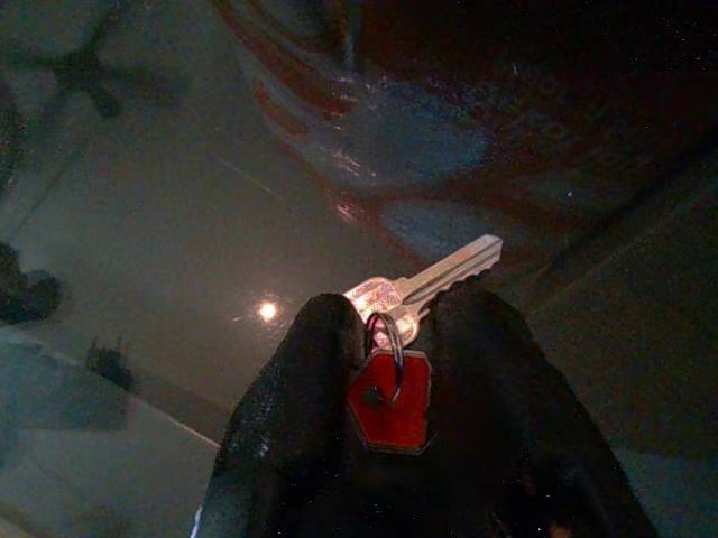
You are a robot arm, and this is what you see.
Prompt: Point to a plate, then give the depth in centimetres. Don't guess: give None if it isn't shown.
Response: None

Prompt: Point to the keys. Don't guess: give None if it isn't shown.
Response: (417, 294)

Prompt: what depth is the point at (509, 371) at
Use a full sentence.
Response: The camera is separated from the point at (509, 371) by 6.8 cm.

Prompt: More than 3.5 cm between the camera and the point at (485, 340)? Reply YES or NO.
Response: YES

